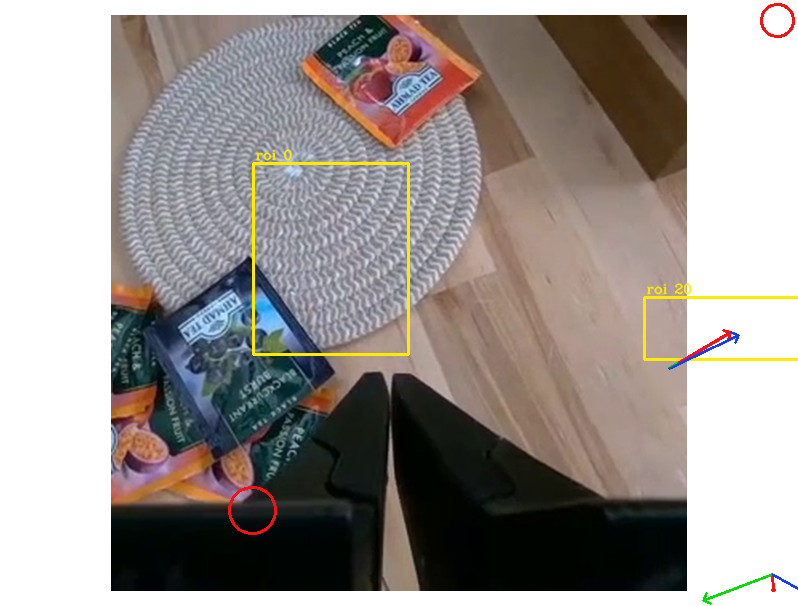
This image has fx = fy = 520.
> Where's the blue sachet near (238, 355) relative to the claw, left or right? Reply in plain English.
Easy: left.
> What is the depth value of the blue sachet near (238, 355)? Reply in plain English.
I'd estimate 24.5 centimetres.
